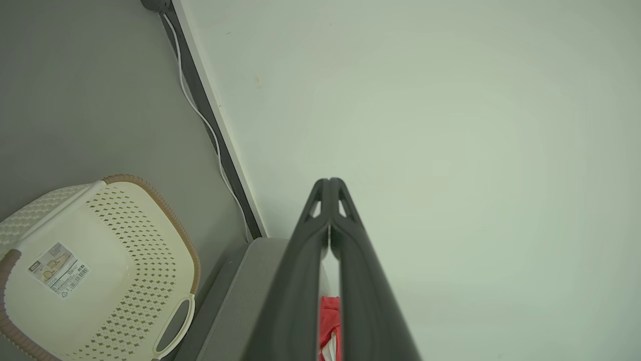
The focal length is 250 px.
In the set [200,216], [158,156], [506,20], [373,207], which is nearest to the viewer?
[506,20]

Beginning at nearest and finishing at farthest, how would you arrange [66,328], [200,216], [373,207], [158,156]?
[66,328] < [158,156] < [200,216] < [373,207]

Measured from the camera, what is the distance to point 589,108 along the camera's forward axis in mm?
490

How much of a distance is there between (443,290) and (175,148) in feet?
3.483

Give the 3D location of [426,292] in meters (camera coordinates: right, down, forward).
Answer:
(0.438, 0.487, 0.990)

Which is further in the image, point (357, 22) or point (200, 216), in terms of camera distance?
point (200, 216)

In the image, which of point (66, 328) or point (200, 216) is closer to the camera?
point (66, 328)

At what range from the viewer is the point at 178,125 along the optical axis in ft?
1.988

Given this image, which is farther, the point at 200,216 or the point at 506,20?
the point at 200,216

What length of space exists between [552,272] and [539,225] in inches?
9.48

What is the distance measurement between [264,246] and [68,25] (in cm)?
61.4

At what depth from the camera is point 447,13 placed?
1.466ft

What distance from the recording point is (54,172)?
358 millimetres

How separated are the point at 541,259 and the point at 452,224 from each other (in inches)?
13.18

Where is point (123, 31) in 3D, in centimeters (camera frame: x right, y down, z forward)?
(-39.5, -28.6, 46.8)

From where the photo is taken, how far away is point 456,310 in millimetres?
1024

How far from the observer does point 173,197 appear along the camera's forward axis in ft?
1.914

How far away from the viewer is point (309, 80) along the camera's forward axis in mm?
572

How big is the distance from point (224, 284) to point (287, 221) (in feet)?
1.041

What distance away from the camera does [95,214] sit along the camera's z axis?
1.273 ft

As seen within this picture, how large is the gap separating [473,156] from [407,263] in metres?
0.483

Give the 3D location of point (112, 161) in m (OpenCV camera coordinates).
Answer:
(-0.392, -0.024, 0.448)

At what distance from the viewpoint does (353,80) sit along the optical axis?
1.821ft
